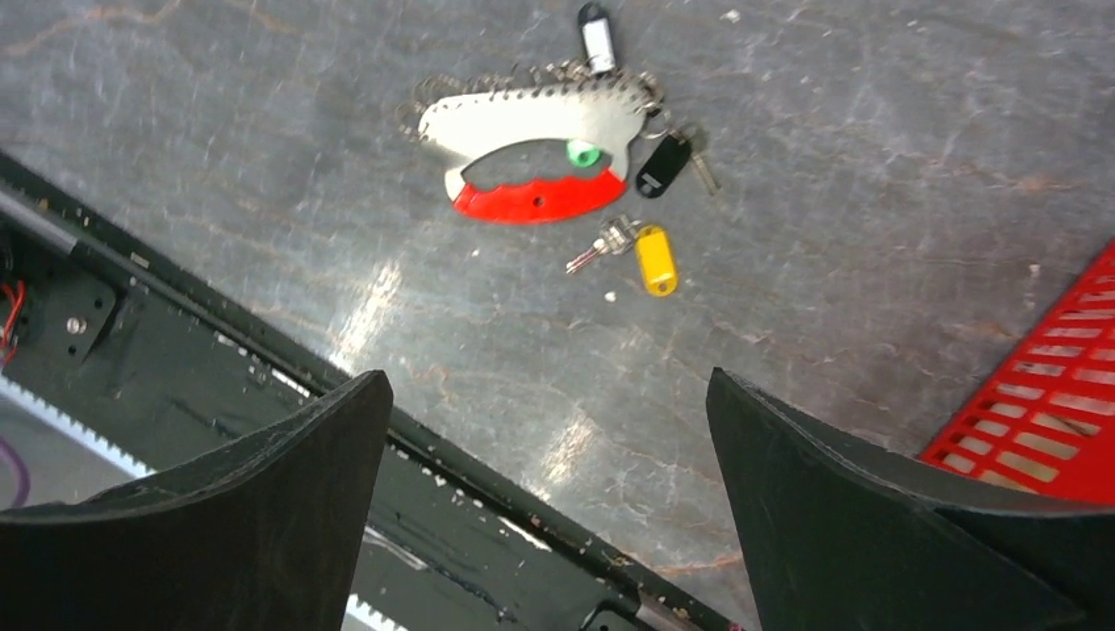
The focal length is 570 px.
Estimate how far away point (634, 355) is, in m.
0.398
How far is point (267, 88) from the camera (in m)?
0.391
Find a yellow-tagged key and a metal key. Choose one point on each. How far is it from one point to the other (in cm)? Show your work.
Yellow-tagged key: at (652, 242), depth ≈ 38.6 cm
Metal key: at (613, 242), depth ≈ 38.8 cm
Gap in the image plane ≈ 2.7 cm
Depth gap = 38.8 − 38.6 = 0.2 cm
Straight-line distance = √(gap in the image plane² + depth gap²) = √(2.7² + 0.2²) = 2.7 cm
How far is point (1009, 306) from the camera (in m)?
0.385
